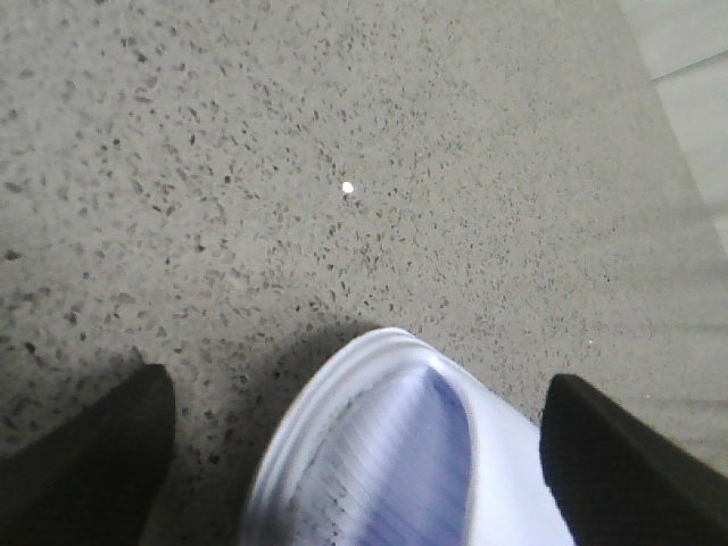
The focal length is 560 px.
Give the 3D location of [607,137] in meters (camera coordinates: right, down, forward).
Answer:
(0.170, -0.079, 0.396)

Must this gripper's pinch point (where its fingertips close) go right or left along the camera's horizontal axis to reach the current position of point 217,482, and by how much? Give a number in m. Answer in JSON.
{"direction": "left", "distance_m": 0.035}

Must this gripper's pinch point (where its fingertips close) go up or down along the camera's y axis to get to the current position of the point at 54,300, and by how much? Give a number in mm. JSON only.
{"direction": "up", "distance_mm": 23}

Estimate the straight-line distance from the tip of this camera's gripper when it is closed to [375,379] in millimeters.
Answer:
34

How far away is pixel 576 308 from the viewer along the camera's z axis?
31.0 centimetres

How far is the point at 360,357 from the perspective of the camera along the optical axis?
14.6 cm

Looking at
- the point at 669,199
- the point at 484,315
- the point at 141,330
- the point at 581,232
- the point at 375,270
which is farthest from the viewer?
the point at 669,199

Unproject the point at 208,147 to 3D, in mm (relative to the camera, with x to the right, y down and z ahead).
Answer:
(-42, -27, 150)

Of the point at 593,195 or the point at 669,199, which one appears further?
the point at 669,199

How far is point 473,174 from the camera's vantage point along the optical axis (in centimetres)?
25.1

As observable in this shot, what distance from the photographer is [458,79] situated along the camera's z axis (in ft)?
0.834

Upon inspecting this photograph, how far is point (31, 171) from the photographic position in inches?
4.61

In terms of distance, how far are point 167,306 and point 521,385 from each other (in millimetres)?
173

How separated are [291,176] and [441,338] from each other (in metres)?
0.088

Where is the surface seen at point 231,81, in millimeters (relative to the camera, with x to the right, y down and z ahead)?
(-38, -48, 159)

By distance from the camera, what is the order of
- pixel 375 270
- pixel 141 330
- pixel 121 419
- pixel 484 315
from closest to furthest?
pixel 121 419 → pixel 141 330 → pixel 375 270 → pixel 484 315

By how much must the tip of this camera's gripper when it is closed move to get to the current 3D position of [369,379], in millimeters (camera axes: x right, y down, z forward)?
(2, 1, 32)

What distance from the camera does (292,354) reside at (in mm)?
160

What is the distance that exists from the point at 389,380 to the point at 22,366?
0.087m

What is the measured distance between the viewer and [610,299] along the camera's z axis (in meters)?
0.350

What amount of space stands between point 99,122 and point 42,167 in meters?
0.017

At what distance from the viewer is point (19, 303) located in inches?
4.39

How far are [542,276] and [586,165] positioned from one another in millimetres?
110

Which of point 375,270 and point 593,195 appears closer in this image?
point 375,270

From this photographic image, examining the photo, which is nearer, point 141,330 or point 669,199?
point 141,330

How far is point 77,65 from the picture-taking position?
128 mm
